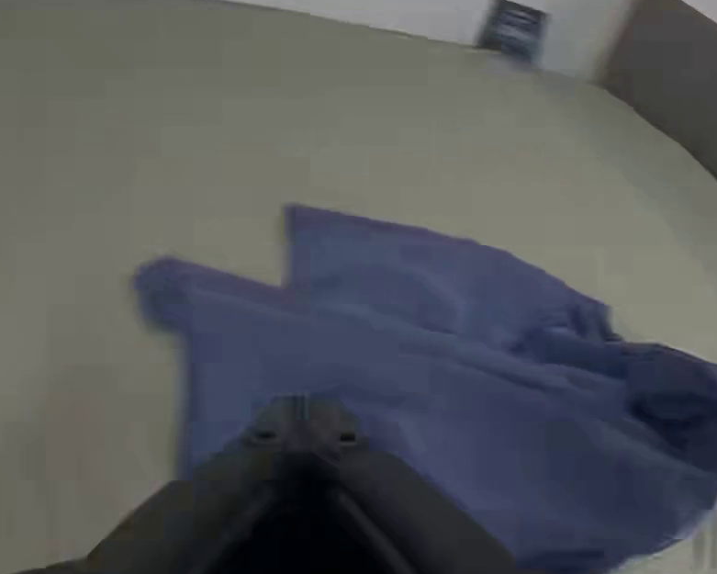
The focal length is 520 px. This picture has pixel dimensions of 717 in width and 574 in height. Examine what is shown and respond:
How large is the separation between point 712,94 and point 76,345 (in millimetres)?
1205

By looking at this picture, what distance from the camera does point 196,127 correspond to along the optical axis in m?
0.553

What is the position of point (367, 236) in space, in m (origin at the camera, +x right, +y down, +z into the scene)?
(0.009, -0.048, 0.493)

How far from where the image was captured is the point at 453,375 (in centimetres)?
38.9

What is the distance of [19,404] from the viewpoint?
289mm

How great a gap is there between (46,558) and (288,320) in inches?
9.34

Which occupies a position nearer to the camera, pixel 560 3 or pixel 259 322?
pixel 259 322

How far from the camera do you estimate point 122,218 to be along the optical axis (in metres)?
0.426

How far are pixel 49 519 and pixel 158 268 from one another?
214mm

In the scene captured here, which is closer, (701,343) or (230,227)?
(230,227)

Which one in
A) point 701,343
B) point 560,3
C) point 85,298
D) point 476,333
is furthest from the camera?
point 560,3

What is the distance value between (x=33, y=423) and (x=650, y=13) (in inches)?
55.20

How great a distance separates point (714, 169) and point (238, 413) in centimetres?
106.1

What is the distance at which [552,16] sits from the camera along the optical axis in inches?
44.40

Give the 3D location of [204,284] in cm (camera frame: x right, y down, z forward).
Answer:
(-11.9, 0.0, 39.4)

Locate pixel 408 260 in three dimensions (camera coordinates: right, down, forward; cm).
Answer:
(4.6, -2.4, 47.9)

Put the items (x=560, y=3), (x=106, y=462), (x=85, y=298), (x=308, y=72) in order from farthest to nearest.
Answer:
(x=560, y=3)
(x=308, y=72)
(x=85, y=298)
(x=106, y=462)

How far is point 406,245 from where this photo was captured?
1.623 ft

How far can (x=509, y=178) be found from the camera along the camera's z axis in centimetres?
68.7

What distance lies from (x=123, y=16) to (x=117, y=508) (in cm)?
75.1

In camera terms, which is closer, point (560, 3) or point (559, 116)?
point (559, 116)

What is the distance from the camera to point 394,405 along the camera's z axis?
0.352 metres

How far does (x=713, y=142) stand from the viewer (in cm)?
91.8
